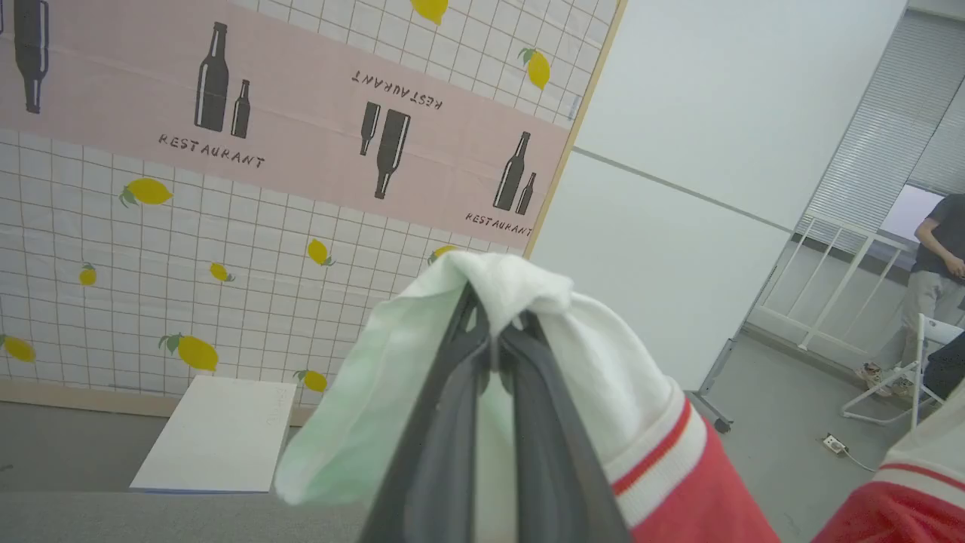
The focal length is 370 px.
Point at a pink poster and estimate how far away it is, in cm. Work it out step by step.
Pixel: (185, 84)
Edges: (259, 185), (295, 30)
Size in the image = √((295 − 259)² + (185 − 30)²) = 159 px
True size ≈ 28.7 cm
Distance from the camera = focal length × true size / size in the image = 370 × 28.7 / 159 = 66.8 cm
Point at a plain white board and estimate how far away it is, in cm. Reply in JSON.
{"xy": [215, 449], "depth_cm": 68.6}
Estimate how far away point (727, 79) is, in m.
1.100
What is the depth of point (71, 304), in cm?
69.6
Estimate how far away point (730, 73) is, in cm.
109.3
